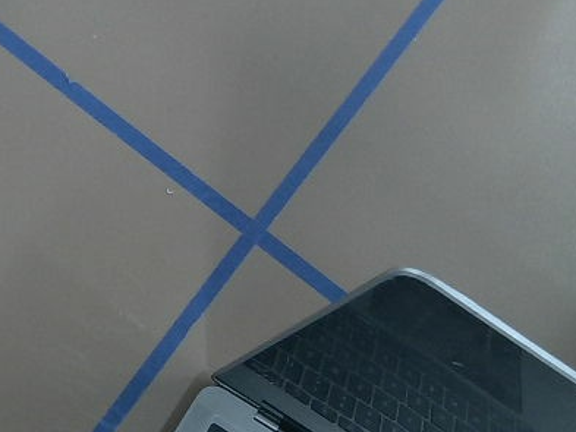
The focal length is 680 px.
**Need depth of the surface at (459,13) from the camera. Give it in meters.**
0.423 m

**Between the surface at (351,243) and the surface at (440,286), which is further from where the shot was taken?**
The surface at (351,243)

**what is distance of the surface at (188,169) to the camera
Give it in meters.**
0.389 m

